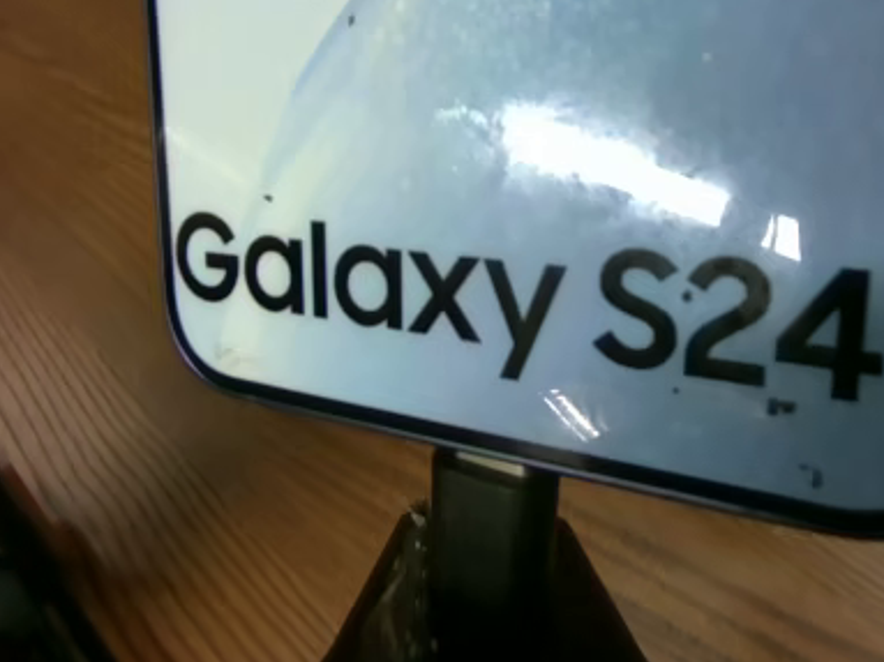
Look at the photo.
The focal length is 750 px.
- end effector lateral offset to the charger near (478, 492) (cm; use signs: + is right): -0.3
